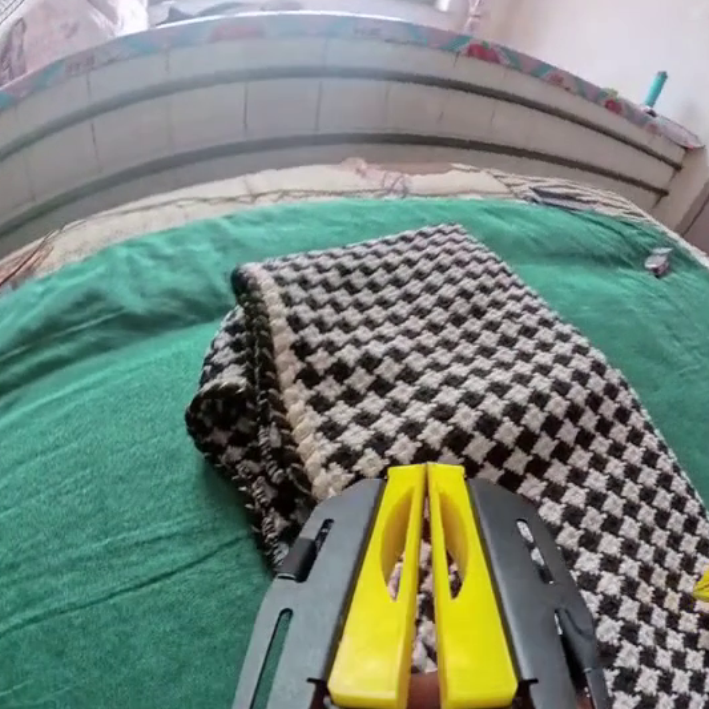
What's the camera depth reading for pixel (x=229, y=192)?
22.7 inches.
What's the camera depth reading for pixel (x=178, y=464)?
9.2 inches.
What's the camera depth reading for pixel (x=394, y=212)?
19.8 inches.
